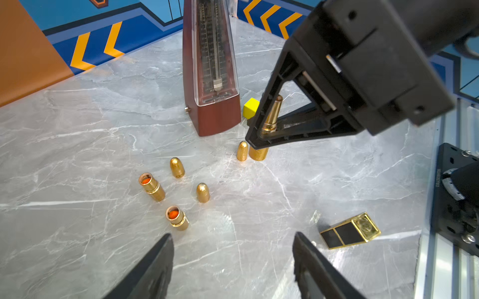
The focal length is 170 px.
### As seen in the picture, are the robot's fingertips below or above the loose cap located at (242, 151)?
Below.

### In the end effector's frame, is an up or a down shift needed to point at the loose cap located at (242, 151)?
Down.

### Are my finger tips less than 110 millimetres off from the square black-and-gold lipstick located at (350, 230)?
Nope.

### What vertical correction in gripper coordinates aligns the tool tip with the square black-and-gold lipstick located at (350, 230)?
Down by 77 millimetres.

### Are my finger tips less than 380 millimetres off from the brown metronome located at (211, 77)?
Yep.

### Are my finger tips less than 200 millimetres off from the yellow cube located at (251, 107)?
Nope.

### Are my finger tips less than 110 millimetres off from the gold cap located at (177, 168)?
Nope.

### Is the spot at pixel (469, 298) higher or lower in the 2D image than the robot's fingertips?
Lower.

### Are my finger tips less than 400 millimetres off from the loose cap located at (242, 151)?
Yep.

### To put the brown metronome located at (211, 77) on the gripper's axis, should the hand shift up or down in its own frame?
Up.

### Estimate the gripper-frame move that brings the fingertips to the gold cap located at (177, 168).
Left by 87 millimetres, then down by 56 millimetres, then forward by 153 millimetres.

